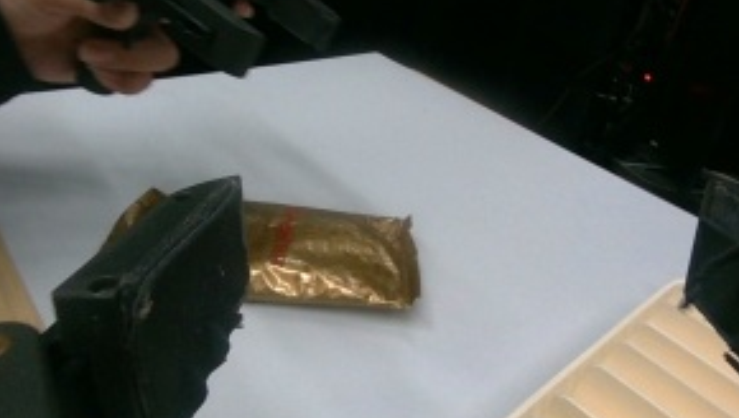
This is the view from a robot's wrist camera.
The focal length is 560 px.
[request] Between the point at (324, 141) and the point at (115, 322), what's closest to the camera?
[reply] The point at (115, 322) is the nearer one.
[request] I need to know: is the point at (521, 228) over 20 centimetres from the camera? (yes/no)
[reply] Yes.
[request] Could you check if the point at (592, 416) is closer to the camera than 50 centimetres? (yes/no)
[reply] Yes.
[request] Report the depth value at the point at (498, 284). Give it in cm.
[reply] It's roughly 39.0 centimetres from the lens.
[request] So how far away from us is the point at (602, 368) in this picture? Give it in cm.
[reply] About 24.9 centimetres from the camera.
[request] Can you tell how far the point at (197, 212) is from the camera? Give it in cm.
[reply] Approximately 8.4 centimetres.
